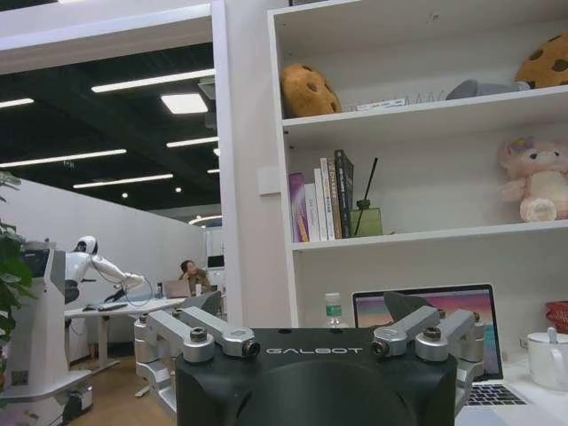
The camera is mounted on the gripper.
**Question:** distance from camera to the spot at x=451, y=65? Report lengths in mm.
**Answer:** 1166 mm

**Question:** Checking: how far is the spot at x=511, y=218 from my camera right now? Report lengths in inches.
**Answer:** 42.5 in

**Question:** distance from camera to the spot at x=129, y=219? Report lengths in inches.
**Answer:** 211.2 in

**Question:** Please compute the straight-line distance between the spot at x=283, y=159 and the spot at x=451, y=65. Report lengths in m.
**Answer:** 0.699 m

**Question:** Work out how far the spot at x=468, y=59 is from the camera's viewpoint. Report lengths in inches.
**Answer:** 45.7 in

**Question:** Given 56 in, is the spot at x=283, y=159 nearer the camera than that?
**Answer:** yes

